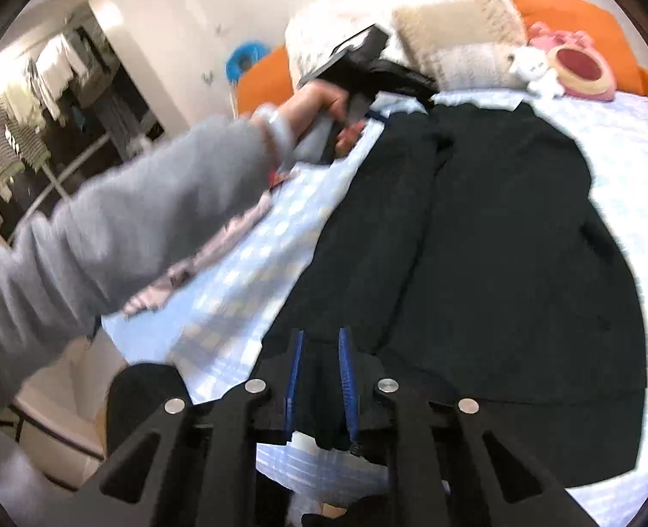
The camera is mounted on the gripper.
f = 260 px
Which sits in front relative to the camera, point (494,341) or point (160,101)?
Point (494,341)
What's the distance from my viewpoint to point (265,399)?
0.071 m
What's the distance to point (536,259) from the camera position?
0.186 m
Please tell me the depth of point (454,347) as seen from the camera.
0.177 m
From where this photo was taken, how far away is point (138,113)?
2.017 m
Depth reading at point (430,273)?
0.233 m
